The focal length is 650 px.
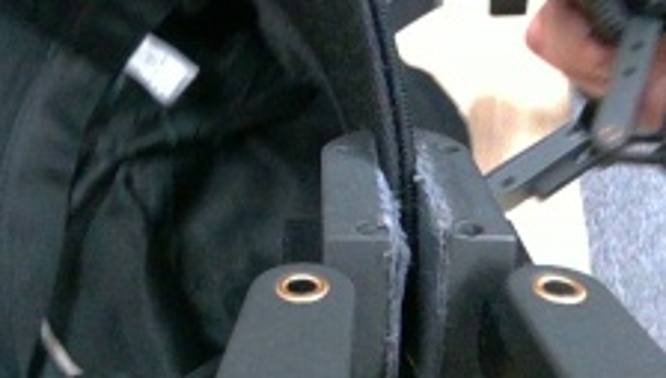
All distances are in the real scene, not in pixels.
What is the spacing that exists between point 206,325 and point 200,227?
0.042 m

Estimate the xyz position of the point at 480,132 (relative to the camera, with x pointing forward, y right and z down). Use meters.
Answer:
(0.336, 0.077, -0.030)

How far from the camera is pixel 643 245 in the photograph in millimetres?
1172

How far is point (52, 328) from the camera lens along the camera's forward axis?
0.265m

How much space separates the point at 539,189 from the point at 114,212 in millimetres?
179

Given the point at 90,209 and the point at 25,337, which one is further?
the point at 90,209

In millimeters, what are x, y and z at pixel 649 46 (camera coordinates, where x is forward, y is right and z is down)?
(211, 105, -48)

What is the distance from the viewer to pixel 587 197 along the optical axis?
1209mm

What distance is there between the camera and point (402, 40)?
0.367 m

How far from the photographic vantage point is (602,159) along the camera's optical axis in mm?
210

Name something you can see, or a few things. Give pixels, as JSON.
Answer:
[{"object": "small white label", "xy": [159, 66]}]

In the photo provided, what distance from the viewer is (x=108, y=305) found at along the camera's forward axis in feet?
0.889

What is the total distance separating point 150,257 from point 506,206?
152mm

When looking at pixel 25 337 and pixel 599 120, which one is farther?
pixel 25 337

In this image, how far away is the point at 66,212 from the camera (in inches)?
10.99

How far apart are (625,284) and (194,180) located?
1.026 m

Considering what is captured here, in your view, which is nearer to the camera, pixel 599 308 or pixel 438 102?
pixel 599 308

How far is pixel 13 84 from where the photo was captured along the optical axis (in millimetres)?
268
